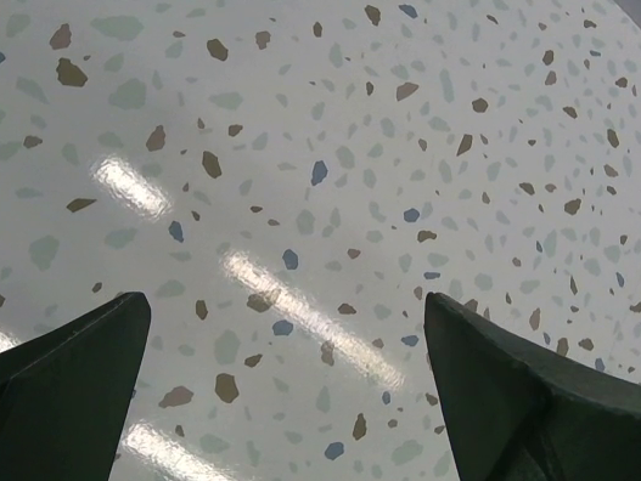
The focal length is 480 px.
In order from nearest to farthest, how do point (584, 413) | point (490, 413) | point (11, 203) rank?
point (584, 413) < point (490, 413) < point (11, 203)

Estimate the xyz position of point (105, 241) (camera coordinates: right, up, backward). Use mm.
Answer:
(-145, 0, -316)

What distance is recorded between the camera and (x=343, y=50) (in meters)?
0.398

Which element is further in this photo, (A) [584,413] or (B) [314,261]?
(B) [314,261]

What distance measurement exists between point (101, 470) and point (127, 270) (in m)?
0.222

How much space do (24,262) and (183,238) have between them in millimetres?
100

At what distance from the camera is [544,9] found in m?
0.490

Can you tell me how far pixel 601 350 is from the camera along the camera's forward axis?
46.4 cm

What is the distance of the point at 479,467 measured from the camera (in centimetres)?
10.3

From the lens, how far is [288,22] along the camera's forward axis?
38.2cm

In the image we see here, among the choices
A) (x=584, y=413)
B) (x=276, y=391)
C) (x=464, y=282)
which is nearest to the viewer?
(x=584, y=413)

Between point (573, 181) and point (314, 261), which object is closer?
point (314, 261)

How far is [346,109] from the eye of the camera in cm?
39.3

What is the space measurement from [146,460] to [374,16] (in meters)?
0.393

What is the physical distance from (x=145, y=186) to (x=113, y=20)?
0.410 feet

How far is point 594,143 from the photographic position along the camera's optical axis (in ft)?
1.619

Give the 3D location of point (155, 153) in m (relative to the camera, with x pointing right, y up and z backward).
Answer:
(-0.118, 0.062, -0.333)

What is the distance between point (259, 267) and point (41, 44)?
0.216 meters

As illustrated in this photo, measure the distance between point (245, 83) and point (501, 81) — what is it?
0.255 m

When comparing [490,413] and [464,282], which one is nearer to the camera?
[490,413]

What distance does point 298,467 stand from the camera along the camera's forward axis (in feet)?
1.138

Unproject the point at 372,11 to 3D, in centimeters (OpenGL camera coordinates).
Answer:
(4.6, 20.3, -41.3)

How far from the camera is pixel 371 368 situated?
1.233 feet
